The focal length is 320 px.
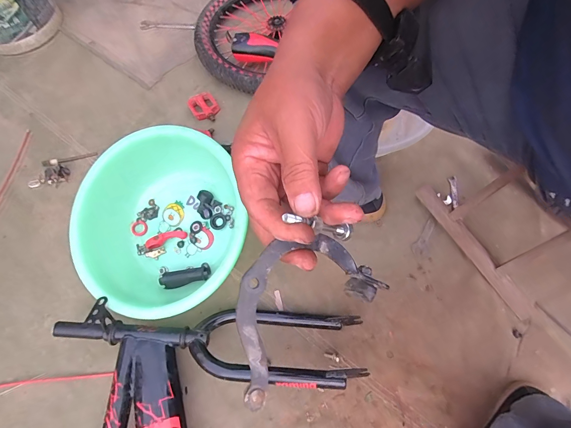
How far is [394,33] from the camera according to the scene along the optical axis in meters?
0.262

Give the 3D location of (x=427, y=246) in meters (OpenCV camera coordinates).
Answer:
(0.301, 0.069, 0.686)

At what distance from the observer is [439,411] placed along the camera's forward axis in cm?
56.8

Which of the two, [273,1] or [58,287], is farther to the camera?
[273,1]

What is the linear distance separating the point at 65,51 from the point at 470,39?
123.8cm

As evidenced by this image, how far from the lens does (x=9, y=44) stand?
40.66 inches

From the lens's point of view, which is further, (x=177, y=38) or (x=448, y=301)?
(x=177, y=38)

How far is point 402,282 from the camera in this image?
66.4 centimetres

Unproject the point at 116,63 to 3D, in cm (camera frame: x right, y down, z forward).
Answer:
(-54.0, -48.3, 103.5)

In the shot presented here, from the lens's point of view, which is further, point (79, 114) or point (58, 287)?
point (79, 114)

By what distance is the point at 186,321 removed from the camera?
652mm

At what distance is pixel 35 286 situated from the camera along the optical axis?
2.315 feet

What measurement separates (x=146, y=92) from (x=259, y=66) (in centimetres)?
35.8

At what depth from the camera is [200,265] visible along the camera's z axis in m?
0.689

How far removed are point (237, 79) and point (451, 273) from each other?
69.6cm

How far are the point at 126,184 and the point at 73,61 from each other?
0.690 m

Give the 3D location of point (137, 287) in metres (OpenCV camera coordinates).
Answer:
(-0.294, 0.147, 0.641)

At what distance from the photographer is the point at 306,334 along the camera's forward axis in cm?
64.0

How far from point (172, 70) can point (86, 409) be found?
0.885 meters

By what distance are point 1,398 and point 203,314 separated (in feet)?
1.301

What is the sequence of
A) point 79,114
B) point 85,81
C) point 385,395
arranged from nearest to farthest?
1. point 385,395
2. point 79,114
3. point 85,81

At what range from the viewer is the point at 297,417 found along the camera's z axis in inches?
22.59

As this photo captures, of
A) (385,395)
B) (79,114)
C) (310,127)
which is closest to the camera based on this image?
(310,127)
